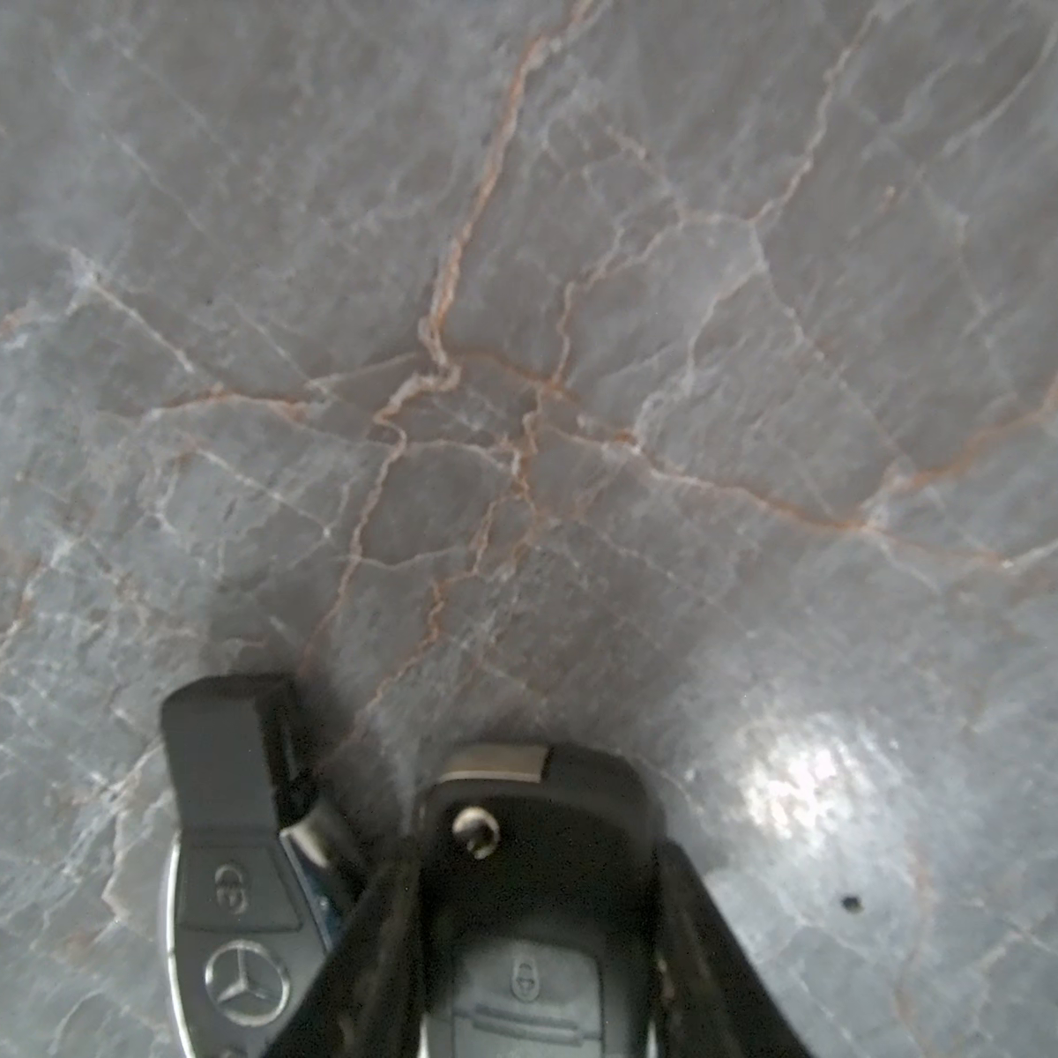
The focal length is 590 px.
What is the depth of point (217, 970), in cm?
8.7
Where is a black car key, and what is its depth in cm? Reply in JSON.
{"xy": [264, 868], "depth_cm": 8.4}
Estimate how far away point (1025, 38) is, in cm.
7.3
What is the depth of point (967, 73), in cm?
7.4
